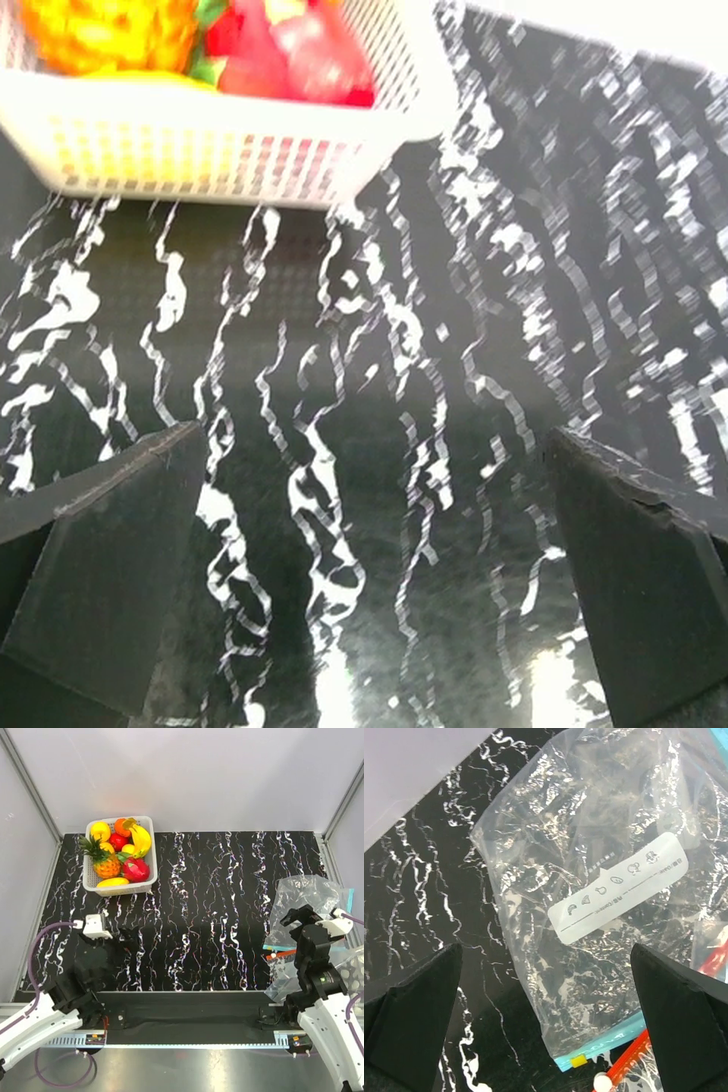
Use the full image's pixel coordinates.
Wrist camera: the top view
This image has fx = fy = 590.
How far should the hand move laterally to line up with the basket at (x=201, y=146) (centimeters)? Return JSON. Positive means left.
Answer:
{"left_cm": 9.6}
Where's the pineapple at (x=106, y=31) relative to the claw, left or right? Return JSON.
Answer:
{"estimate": "left"}
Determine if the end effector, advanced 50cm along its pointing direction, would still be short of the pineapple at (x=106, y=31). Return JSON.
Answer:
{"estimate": false}
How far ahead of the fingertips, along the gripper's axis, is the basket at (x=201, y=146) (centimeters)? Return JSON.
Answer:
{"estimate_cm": 20.8}
